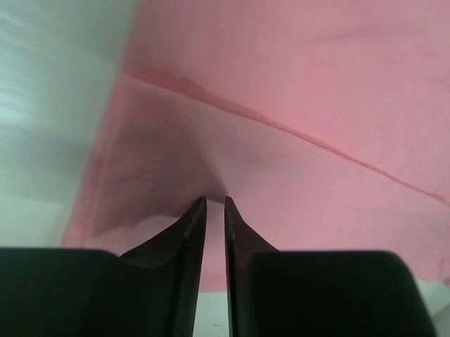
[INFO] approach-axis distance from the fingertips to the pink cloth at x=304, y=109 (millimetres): 31
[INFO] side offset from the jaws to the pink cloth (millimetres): right 46
